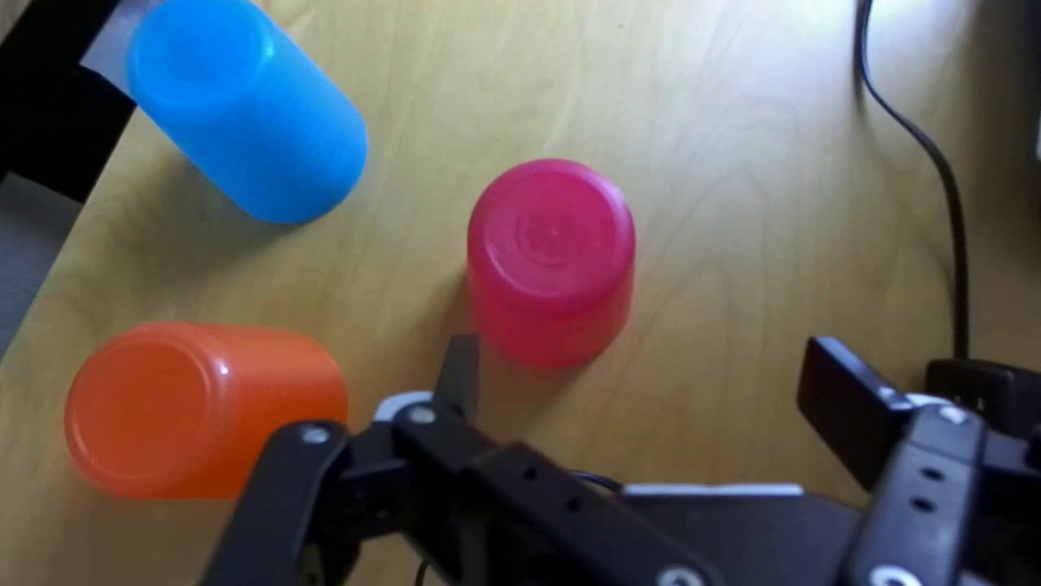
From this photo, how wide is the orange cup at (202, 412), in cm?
Looks like 5.9 cm.
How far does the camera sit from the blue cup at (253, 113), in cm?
The depth is 22.4 cm.
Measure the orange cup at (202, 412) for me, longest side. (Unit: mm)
Approximately 102 mm.
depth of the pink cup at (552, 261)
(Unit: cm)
The camera is 19.4 cm from the pink cup at (552, 261).
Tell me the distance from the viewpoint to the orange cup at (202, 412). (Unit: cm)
18.9 cm.
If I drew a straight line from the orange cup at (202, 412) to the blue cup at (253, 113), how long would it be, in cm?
They're about 11.1 cm apart.
